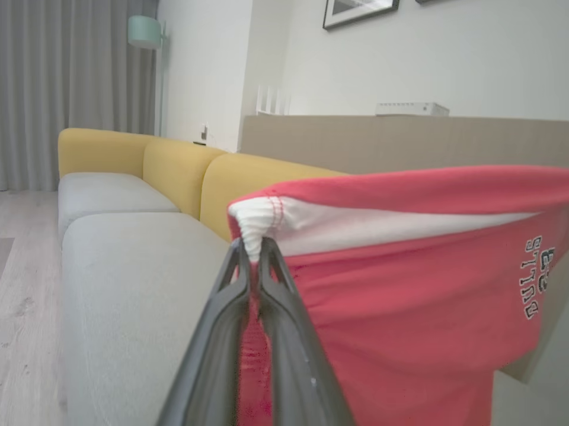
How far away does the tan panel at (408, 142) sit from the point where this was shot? 38.1 inches.
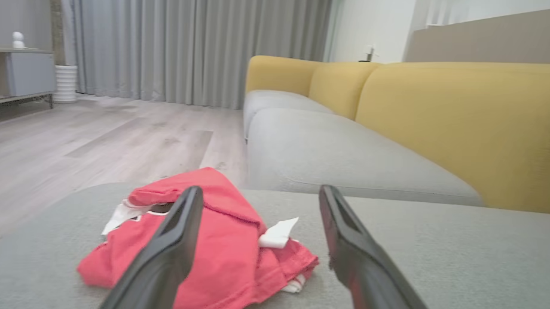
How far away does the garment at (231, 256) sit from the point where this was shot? 9.4 inches.
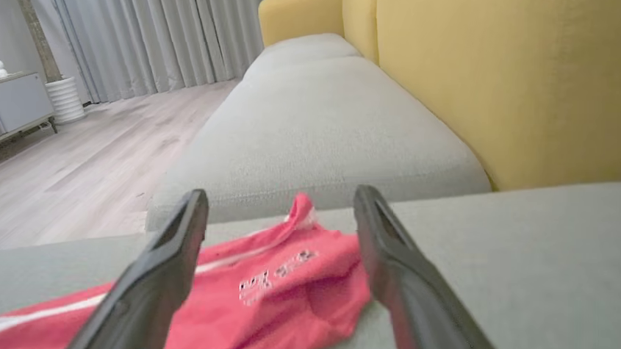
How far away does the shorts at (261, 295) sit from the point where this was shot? 9.0 inches.
